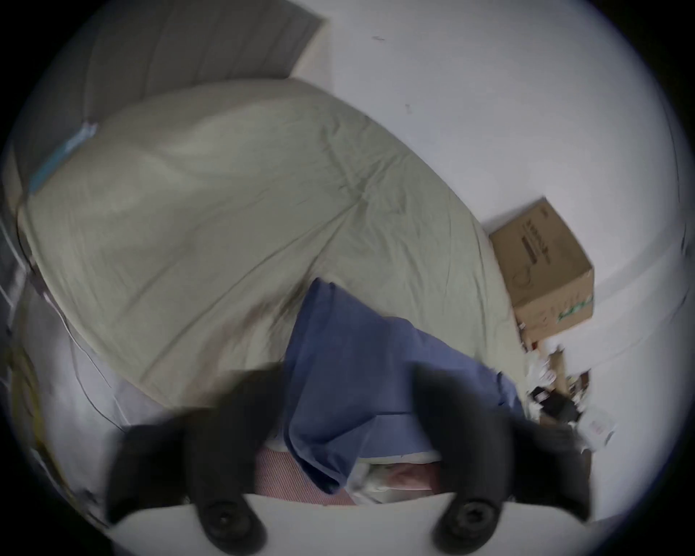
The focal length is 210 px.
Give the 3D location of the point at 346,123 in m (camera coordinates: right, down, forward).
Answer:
(-0.004, -0.517, 0.559)

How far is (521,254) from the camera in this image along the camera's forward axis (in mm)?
873

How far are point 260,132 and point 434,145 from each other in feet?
3.055

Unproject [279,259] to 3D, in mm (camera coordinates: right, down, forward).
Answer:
(-70, -20, 203)

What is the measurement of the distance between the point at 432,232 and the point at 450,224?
0.208 meters

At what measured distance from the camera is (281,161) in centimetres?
27.9

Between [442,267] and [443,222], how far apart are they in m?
0.241

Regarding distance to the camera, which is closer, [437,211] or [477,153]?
[437,211]

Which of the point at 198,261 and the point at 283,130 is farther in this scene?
the point at 283,130

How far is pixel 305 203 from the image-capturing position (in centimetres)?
26.6

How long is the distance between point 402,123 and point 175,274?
1105 millimetres

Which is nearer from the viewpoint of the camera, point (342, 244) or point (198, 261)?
point (198, 261)

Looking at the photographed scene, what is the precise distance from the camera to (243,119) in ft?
0.927

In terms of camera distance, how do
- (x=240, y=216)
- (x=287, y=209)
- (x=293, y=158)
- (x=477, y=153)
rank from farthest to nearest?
(x=477, y=153) → (x=293, y=158) → (x=287, y=209) → (x=240, y=216)

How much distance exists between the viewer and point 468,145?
0.801 meters

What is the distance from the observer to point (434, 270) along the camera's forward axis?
394mm

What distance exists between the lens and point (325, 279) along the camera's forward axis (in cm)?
22.6

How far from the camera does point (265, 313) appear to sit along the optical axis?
0.552 feet

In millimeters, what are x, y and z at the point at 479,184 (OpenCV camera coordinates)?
(754, -539, 942)

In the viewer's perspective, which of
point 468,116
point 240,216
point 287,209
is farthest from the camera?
point 468,116

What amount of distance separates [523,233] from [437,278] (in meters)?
1.041

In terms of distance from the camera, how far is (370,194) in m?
0.381
